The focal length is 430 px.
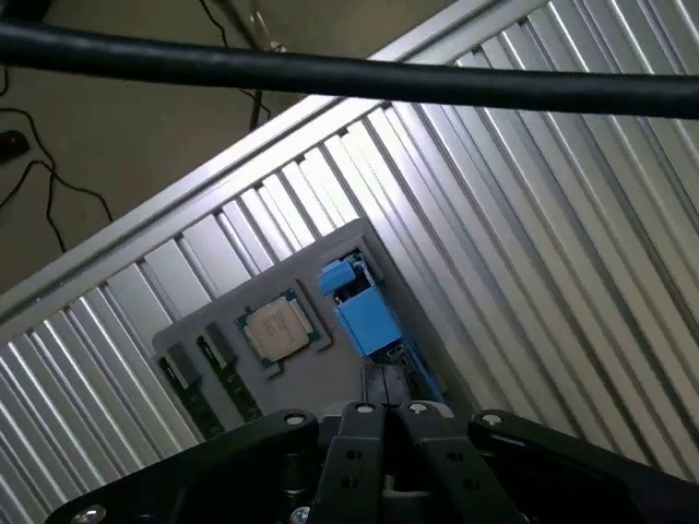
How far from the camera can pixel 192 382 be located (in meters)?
0.341

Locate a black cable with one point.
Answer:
[350, 76]

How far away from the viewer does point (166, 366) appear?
33.0cm

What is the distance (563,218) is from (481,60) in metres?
0.138

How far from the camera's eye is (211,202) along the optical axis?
348 mm

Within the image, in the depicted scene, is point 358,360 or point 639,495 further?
point 358,360

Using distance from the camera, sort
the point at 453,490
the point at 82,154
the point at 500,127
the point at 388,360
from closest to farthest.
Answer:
the point at 453,490 → the point at 388,360 → the point at 500,127 → the point at 82,154

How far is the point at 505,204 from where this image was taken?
33.6 centimetres

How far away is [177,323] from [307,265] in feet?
0.389

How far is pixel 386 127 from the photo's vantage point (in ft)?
1.102

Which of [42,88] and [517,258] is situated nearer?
[517,258]

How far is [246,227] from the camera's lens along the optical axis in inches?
13.72

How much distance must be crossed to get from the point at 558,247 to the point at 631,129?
10.5 centimetres

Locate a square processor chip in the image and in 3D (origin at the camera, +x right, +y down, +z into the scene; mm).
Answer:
[275, 329], at (-57, 48, 332)

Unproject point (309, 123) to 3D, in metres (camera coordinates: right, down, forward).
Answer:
(-0.031, -0.113, 0.341)

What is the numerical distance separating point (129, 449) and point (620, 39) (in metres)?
0.521

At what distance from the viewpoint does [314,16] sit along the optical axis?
117.0cm

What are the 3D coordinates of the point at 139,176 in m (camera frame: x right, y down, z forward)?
(-0.600, -0.259, 1.221)

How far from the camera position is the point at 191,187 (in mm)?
345
